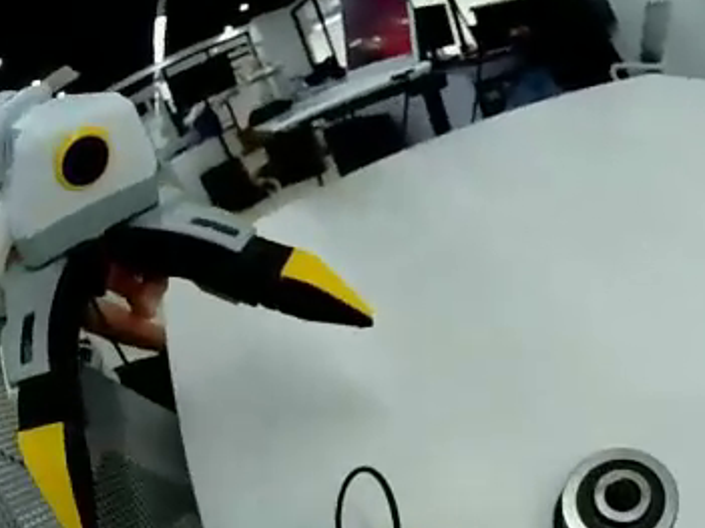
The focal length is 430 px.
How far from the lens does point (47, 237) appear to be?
0.151 metres

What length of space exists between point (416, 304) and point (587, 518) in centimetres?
17.9

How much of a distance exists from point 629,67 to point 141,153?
2097 millimetres

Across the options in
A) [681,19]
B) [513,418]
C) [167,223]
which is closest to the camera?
[513,418]

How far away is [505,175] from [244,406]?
0.340 metres

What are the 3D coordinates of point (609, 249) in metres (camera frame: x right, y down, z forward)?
(0.173, -0.015, 0.251)

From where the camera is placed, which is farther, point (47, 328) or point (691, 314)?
point (691, 314)

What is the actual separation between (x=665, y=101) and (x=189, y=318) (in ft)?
2.636

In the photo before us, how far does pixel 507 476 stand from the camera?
5.65 inches

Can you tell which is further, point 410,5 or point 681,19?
point 681,19

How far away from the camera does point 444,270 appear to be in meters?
0.294

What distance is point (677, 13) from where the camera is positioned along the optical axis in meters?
1.240

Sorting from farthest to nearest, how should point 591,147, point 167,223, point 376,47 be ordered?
point 376,47
point 591,147
point 167,223

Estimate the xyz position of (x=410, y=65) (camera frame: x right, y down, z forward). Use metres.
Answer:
(0.080, -0.304, 0.591)

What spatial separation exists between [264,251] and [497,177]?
30.6cm

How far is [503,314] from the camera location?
232mm

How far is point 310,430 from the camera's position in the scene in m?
0.203

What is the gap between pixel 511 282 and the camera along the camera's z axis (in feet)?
0.840

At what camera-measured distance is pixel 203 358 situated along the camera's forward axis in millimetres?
301

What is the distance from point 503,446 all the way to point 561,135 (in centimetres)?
47.4

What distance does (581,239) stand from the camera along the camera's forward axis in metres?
0.273

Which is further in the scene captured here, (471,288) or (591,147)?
(591,147)

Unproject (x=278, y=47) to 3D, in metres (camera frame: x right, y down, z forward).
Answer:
(-0.876, -2.457, 4.308)
